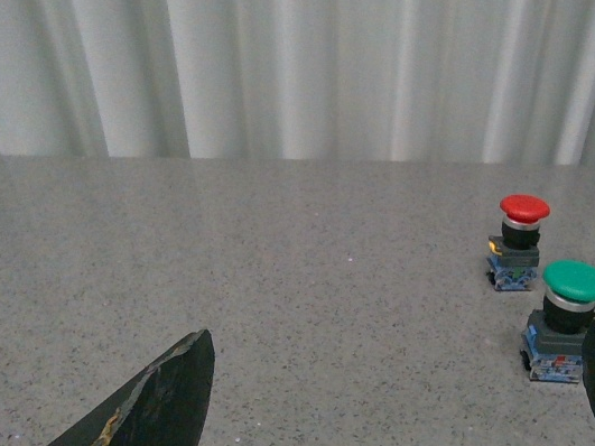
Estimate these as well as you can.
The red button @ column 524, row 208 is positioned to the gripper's right.
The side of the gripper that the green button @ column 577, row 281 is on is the right.
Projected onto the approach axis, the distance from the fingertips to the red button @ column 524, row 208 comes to twenty-four centimetres.
